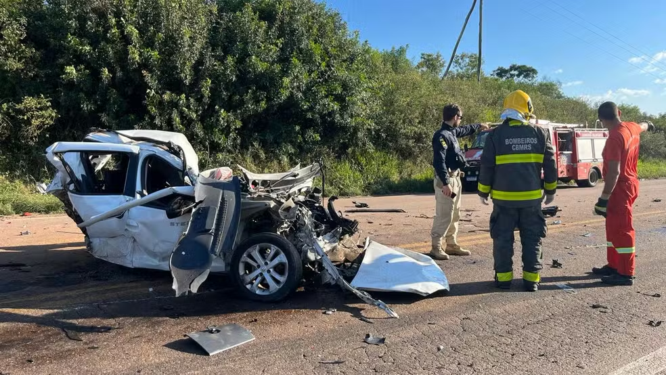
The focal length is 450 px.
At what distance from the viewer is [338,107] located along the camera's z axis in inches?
655

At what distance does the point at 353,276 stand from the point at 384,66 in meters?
19.1

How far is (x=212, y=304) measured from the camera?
4.31 meters

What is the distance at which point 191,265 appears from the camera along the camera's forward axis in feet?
12.5

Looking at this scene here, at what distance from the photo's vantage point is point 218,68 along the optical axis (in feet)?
47.9

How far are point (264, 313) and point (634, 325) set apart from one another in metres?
3.20

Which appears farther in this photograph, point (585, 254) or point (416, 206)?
point (416, 206)

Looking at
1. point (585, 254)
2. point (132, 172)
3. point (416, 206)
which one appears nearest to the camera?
point (132, 172)

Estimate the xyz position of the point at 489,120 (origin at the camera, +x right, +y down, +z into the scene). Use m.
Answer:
(8.67, -3.74, 25.09)

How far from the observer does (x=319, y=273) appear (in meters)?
4.48

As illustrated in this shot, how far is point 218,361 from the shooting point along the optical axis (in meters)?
3.16

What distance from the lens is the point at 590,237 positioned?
24.7 ft

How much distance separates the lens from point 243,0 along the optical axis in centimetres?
1680

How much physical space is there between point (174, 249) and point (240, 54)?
12586 mm

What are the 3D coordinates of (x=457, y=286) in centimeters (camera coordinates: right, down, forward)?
(134, 107, 486)

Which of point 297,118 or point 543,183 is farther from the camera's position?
point 297,118

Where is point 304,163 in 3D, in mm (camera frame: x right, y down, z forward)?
(-1072, -896, 16828)

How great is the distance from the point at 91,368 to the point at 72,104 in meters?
12.5

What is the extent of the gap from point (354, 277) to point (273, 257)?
86 cm

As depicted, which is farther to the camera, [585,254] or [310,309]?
[585,254]

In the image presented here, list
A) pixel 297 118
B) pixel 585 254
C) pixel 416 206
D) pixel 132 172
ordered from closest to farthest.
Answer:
pixel 132 172
pixel 585 254
pixel 416 206
pixel 297 118

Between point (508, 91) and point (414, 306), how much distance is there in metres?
31.3

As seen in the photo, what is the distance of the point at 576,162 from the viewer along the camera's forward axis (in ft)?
59.2
